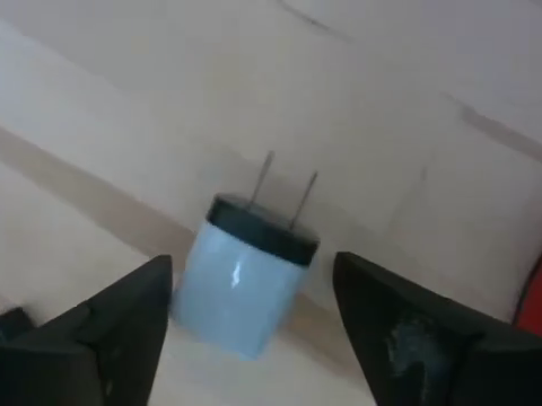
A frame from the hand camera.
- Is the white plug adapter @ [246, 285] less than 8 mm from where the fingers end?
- no
